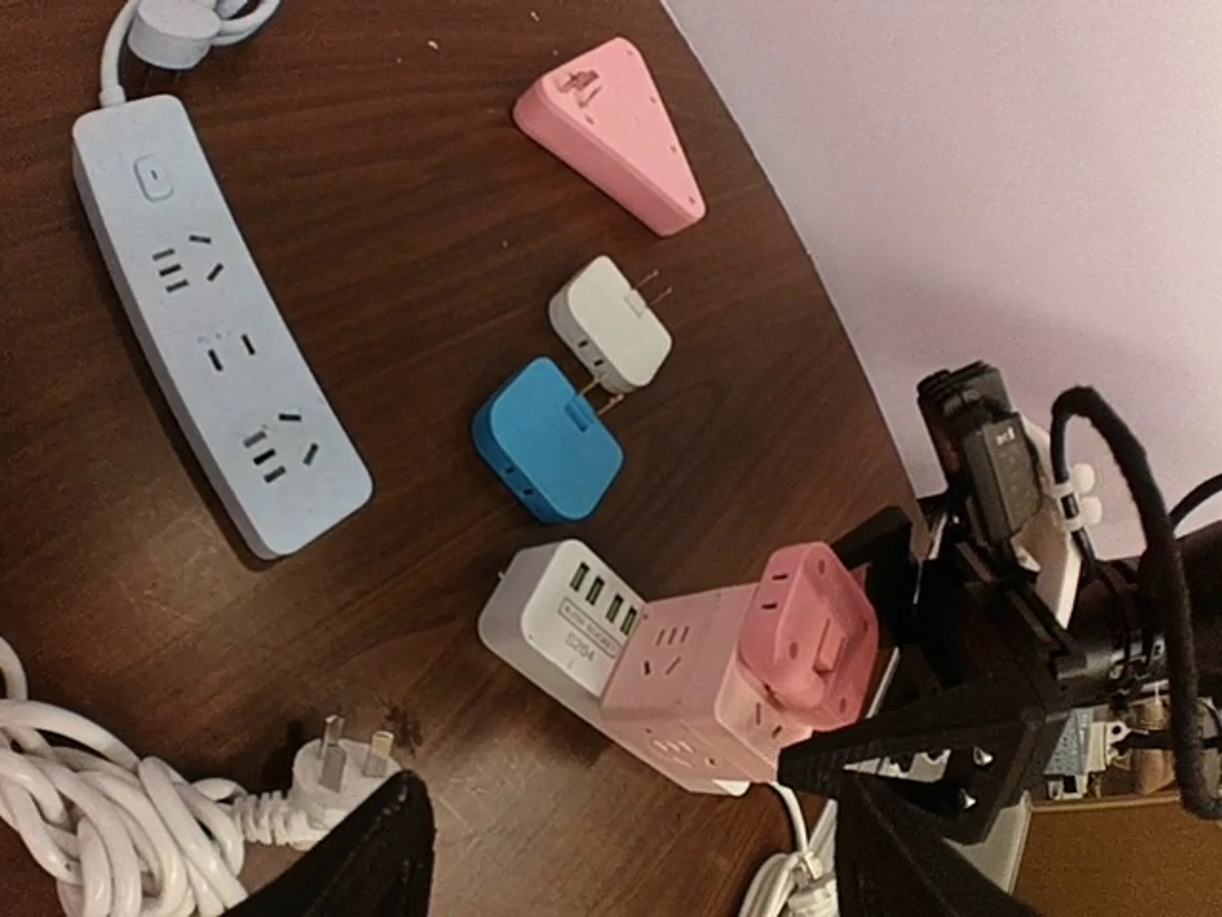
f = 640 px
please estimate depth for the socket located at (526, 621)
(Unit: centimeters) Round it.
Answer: approx. 23 cm
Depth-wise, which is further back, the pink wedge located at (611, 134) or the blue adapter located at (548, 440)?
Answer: the pink wedge
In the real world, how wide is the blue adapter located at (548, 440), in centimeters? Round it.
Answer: approx. 7 cm
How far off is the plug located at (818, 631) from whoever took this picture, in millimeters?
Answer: approx. 218 mm
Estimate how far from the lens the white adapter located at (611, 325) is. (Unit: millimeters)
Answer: approx. 320 mm
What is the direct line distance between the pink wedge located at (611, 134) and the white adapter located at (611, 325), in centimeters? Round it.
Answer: approx. 12 cm
